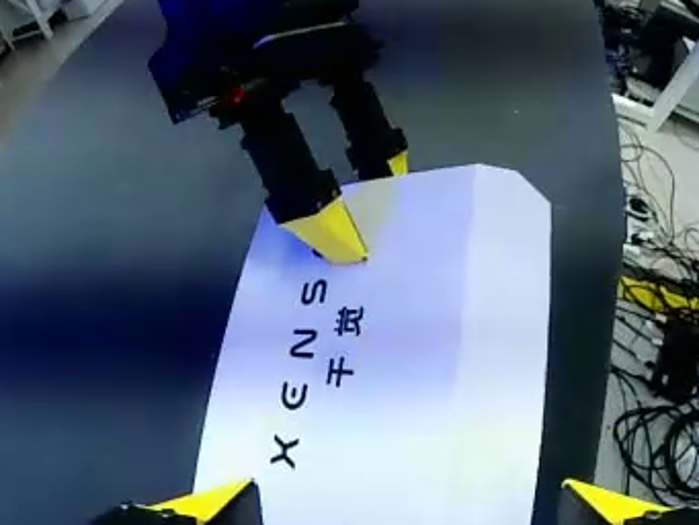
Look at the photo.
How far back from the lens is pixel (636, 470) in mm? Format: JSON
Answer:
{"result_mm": 744}
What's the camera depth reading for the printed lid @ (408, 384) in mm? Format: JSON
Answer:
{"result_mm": 168}
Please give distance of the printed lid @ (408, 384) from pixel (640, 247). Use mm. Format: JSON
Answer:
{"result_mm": 1247}
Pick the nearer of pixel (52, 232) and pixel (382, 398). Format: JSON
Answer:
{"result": "pixel (382, 398)"}
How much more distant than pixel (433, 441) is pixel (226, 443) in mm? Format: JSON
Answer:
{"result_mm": 56}
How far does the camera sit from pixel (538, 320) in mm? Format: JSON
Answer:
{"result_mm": 175}
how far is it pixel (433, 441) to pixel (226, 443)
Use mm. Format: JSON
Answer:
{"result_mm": 116}
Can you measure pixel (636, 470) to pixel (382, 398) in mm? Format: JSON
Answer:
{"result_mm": 947}
